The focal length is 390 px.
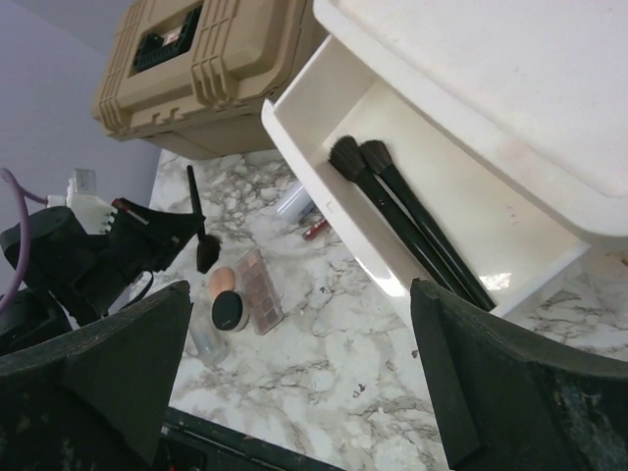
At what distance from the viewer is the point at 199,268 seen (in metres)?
0.563

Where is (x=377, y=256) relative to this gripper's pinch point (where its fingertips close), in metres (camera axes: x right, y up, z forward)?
(0.041, 0.009, 0.079)

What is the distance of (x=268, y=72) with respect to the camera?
40.5 cm

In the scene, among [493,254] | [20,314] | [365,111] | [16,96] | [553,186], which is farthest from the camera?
[16,96]

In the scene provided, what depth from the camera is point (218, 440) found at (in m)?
0.574

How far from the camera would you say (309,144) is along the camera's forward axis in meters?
0.342

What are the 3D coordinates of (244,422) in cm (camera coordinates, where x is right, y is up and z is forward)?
(-10.4, -26.5, 55.0)

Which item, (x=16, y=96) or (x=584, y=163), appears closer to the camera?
(x=584, y=163)

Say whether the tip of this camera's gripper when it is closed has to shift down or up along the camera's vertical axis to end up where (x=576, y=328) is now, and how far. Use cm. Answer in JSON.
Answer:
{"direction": "down", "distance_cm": 6.2}

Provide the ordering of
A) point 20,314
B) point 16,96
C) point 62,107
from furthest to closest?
point 62,107 → point 16,96 → point 20,314

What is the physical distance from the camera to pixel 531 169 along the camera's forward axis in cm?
16.6

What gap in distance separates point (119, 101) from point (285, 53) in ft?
1.042

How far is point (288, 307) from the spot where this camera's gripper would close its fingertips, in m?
0.415

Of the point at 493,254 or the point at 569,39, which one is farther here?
the point at 493,254

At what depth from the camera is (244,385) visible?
56.8 cm

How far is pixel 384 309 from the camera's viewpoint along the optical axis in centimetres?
46.4

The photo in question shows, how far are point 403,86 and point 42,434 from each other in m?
0.217

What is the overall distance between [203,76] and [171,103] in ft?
0.360

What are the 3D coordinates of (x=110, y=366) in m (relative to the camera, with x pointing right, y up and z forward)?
(-0.049, -0.031, 0.091)

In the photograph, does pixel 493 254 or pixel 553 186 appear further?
pixel 493 254

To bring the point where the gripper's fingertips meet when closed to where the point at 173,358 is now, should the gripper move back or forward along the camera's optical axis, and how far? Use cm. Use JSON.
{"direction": "back", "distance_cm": 1.9}

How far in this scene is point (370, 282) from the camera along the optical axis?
0.485m

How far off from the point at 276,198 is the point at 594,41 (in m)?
0.496

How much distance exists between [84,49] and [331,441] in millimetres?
927

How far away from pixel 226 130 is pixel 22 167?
0.446m

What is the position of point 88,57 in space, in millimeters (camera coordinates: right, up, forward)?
(-507, 402, 844)

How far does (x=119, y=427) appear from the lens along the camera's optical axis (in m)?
0.095
